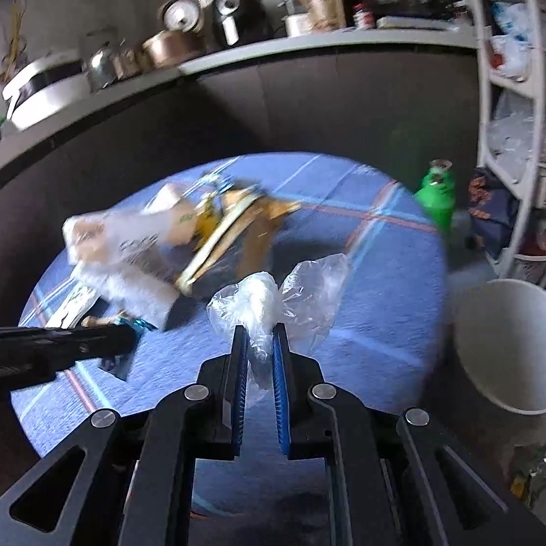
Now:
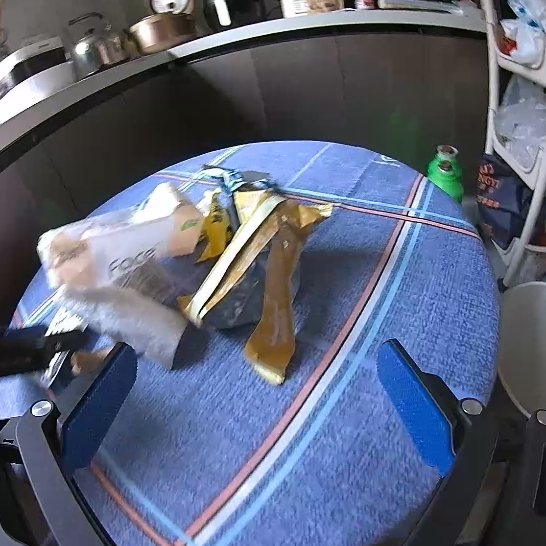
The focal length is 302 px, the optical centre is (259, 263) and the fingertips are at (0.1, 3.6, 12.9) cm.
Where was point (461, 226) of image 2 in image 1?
[421, 222]
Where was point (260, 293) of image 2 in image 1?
[236, 270]
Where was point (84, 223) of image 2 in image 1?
[101, 214]
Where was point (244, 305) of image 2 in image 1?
[223, 279]
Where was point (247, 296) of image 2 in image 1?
[227, 272]
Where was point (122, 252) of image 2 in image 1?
[130, 236]
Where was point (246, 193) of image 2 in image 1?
[232, 193]
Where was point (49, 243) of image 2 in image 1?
[72, 225]
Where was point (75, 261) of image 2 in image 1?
[92, 241]
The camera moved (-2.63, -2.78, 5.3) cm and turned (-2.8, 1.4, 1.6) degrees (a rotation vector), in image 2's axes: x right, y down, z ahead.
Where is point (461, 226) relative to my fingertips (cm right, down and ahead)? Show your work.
Same point in image 1: (421, 222)
Lens distortion: too large to triangulate
Depth by eye ≈ 24.0 cm
Right of the camera ≈ 19.4 cm
Down from the camera ≈ -3.5 cm
Offset = (right, down, depth) − fingertips = (19.4, -3.5, 24.0) − (0.1, 3.6, 12.9) = (19.3, -7.1, 11.1) cm
Between the fingers? no
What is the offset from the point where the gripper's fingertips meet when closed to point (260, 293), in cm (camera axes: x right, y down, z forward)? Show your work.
Same point in image 1: (236, 270)
Lens distortion: small
Without the rotation = (236, 270) rotated by (2.8, -1.4, -1.6) degrees = (229, 256)
Shift in y = 256 − 293 = -37 px
Pixels from centre = 256 − 263 = -7 px
Depth = (focal length × move down − pixels from centre × move ahead) / shift = (302 × (-2.78) − (-7) × 5.3) / (-37) = (-839.56 − (-37.1)) / (-37) = -802.46 / (-37) = 21.7 cm
Right of the camera = (x − centre x) × depth / focal length = (260 − 259) × 21.7 / 302 = 0.1 cm
Down from the camera = (y − centre y) × depth / focal length = (293 − 263) × 21.7 / 302 = 2.2 cm
Offset = (right, down, depth) − fingertips = (0.1, 2.2, 21.7) − (0.1, 3.6, 12.9) = (0.0, -1.4, 8.8) cm
Between the fingers? no
